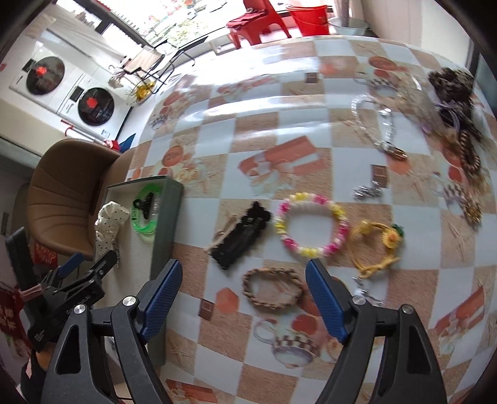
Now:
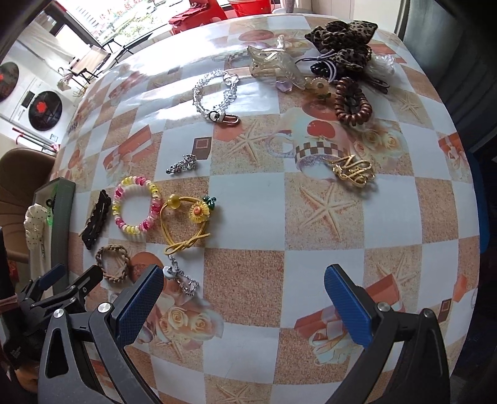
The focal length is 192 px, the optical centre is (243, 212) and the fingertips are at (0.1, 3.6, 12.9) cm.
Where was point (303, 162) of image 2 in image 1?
[448, 201]
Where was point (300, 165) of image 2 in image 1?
[447, 204]
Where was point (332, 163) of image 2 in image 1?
[462, 203]
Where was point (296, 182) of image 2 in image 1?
[446, 217]
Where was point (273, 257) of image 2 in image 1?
[433, 275]
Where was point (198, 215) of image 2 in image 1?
[393, 241]
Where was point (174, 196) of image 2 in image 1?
[368, 221]
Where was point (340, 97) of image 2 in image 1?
[464, 149]
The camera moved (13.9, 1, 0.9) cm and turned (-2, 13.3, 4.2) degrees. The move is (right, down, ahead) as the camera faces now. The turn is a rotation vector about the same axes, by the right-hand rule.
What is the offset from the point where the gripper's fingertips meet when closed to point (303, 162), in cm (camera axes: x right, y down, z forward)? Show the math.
In image 1: (448, 201)
Lens distortion: too large to triangulate
Estimated depth: about 15.2 cm
Right of the camera: about 5.0 cm
Down from the camera: about -4.2 cm
Offset = (right, down, depth) - fingertips = (5.0, -4.2, 15.2) - (0.1, 3.6, 12.9) = (4.9, -7.8, 2.3) cm
Between the fingers? no
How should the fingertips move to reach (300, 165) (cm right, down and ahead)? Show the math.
In image 1: (447, 204)
Lens distortion: too large to triangulate
Estimated depth: about 15.2 cm
Right of the camera: about 4.8 cm
Down from the camera: about -3.9 cm
Offset = (right, down, depth) - fingertips = (4.8, -3.9, 15.2) - (0.1, 3.6, 12.9) = (4.7, -7.5, 2.3) cm
Between the fingers? no
